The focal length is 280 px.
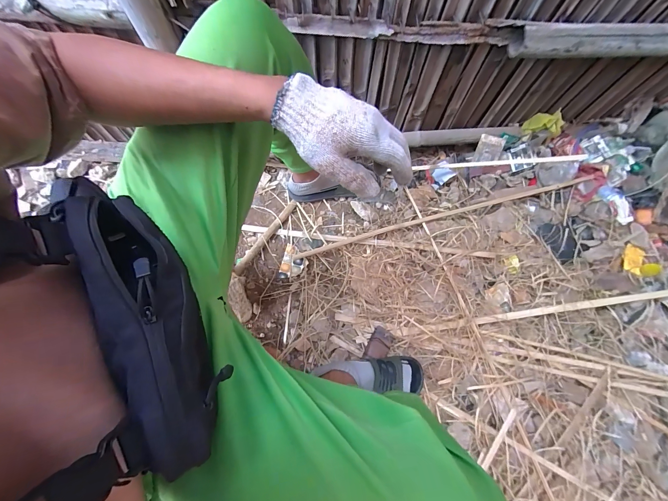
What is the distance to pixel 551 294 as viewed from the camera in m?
0.763

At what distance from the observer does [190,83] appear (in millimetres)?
293

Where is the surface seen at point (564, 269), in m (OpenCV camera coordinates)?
(0.620, 0.051, 0.764)

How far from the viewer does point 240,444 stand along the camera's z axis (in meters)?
0.281

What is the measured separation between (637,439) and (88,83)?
1.243 metres

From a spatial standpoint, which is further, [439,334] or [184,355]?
[439,334]

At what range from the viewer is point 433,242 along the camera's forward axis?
2.642ft

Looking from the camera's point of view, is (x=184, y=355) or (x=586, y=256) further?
(x=586, y=256)

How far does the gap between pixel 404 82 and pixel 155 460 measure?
2.679 ft

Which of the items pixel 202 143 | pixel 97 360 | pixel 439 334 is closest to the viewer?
pixel 97 360

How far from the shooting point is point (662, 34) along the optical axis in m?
0.599

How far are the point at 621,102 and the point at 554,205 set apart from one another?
0.371 m

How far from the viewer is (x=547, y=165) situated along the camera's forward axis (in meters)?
0.846

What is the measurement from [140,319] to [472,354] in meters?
0.748

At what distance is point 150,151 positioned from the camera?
1.240 feet

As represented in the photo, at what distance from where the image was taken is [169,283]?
9.31 inches

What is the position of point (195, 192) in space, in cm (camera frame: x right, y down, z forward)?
(-19.7, -8.2, 40.3)

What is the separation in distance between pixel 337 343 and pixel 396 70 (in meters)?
0.693

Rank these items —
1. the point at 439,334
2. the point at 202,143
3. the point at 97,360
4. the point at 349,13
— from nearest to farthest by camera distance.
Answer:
the point at 97,360 → the point at 202,143 → the point at 349,13 → the point at 439,334

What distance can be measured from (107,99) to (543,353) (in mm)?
988

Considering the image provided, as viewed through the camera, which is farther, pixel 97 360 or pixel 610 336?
pixel 610 336

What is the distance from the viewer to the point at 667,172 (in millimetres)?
815

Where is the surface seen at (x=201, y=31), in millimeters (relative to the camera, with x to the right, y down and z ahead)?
(-178, -295, 382)
